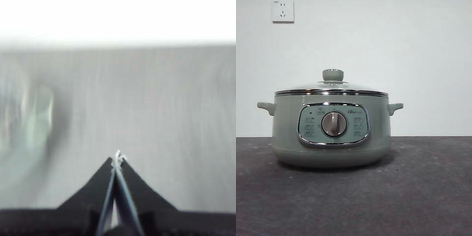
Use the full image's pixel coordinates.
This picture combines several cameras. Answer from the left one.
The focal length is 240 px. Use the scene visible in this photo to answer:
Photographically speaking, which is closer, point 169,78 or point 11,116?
point 11,116

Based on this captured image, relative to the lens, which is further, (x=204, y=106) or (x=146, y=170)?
(x=204, y=106)

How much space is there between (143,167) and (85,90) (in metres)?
0.265

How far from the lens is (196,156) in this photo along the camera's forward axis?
0.509 m

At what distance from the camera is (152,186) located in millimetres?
468

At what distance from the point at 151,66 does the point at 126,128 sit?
236 millimetres

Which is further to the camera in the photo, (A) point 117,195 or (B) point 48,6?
(B) point 48,6

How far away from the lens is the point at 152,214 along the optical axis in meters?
0.064

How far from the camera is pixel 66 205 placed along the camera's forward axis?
0.274ft

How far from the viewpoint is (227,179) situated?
1.559ft

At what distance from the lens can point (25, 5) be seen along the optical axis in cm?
70.9

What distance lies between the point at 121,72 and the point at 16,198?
41.3 cm

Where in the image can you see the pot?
(11, 138)

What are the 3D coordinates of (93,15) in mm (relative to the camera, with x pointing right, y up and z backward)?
(-73, 302, -721)

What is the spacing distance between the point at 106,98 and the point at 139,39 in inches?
10.52

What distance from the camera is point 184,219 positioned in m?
0.057

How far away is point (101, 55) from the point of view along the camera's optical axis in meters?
0.733

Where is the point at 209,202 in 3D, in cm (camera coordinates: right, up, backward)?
(16.5, -15.2, -44.7)
